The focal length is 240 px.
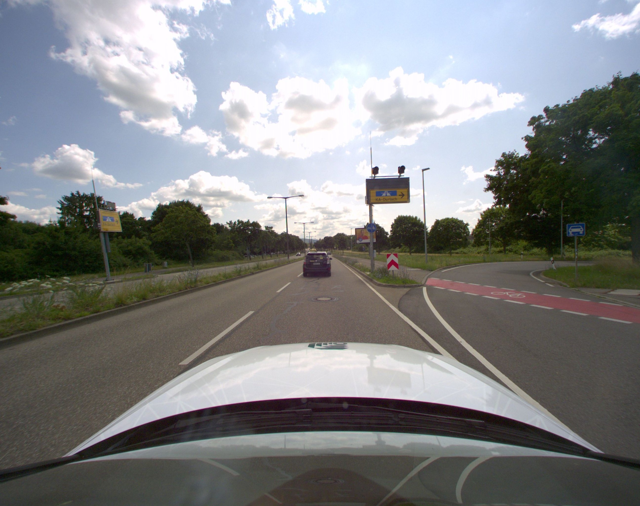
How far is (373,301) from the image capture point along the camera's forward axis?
7414mm

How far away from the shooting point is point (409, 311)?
238 inches

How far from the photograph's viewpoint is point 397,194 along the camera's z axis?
14.4m

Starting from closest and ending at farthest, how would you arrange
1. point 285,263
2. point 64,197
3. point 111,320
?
point 111,320 → point 285,263 → point 64,197

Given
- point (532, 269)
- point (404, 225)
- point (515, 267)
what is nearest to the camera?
point (532, 269)

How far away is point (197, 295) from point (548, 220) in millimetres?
49023

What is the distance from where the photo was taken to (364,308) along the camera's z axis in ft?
21.1

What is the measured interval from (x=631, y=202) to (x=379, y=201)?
40.3ft

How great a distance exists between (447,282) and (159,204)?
164 feet

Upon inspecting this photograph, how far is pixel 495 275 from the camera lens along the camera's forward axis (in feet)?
51.4

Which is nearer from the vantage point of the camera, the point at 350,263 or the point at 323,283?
the point at 323,283

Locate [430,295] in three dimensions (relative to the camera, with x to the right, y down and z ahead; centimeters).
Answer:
(371, 150, 836)

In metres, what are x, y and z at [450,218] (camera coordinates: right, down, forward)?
(33.46, -8.78, 63.73)

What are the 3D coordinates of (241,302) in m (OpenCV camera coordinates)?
(-2.61, 1.58, 7.54)

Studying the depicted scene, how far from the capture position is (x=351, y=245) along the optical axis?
75.2 metres

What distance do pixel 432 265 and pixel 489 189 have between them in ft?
29.4

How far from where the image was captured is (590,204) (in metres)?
17.6

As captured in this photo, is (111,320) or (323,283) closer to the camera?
(111,320)

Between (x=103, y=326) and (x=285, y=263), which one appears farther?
(x=285, y=263)

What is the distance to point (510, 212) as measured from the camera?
20.7 m

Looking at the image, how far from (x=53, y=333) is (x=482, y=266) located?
26.9 m

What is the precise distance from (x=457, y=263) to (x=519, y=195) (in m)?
7.59

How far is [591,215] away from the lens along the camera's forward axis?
19.6 meters
